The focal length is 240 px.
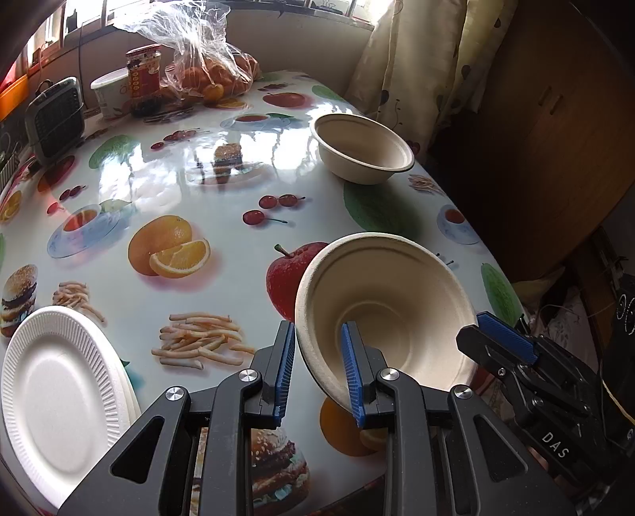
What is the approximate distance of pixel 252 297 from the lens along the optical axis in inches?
7.13

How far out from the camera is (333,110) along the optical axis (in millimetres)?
386

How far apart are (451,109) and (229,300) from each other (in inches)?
39.34

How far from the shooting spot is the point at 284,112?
1.177 feet

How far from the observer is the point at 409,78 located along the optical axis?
16.45 inches

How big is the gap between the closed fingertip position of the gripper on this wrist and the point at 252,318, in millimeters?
63

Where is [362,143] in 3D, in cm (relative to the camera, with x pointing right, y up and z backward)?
(6.4, 17.1, -30.4)

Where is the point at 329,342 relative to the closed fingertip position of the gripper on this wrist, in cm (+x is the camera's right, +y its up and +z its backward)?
(0.9, -1.3, -1.9)

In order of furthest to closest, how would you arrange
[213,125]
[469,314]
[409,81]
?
[409,81], [213,125], [469,314]

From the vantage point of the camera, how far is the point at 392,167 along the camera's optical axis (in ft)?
0.93

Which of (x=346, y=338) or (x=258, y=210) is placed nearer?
(x=346, y=338)

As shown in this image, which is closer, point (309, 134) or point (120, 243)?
point (120, 243)

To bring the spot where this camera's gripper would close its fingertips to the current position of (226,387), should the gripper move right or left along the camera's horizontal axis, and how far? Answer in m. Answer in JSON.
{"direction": "left", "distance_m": 0.029}

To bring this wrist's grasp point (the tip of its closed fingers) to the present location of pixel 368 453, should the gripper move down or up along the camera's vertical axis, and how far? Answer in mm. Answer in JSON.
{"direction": "down", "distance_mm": 99}

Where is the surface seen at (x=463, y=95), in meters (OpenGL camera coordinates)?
(0.558, 0.649, -0.628)

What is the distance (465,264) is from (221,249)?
262 mm

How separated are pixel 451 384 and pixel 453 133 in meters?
1.01

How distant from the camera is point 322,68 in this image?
562 mm

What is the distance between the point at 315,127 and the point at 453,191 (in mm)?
847

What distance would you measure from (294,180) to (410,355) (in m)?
0.21

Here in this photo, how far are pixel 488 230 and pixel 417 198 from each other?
0.73 m

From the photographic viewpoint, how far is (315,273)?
140 mm

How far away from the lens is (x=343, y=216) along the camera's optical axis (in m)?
0.25

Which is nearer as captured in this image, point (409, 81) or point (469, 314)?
point (469, 314)

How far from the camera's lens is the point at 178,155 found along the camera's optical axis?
0.811 ft

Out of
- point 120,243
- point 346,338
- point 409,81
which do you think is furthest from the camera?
point 409,81

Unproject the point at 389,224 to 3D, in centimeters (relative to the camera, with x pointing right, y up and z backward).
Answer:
(8.1, 4.7, -25.9)
